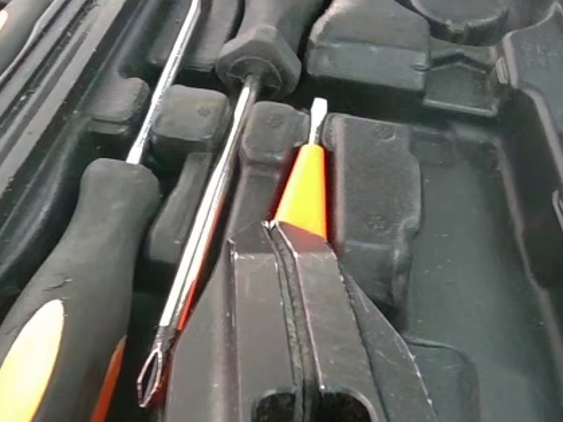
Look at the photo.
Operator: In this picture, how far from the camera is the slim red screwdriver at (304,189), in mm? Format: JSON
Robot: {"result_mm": 116}
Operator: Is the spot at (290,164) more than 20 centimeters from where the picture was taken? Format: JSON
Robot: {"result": false}
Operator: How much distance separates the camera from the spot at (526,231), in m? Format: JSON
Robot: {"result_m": 0.135}
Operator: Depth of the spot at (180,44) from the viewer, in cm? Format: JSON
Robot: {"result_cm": 15.0}
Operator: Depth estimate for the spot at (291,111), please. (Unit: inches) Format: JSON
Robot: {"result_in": 5.2}
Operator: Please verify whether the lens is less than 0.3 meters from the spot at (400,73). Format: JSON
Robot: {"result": true}
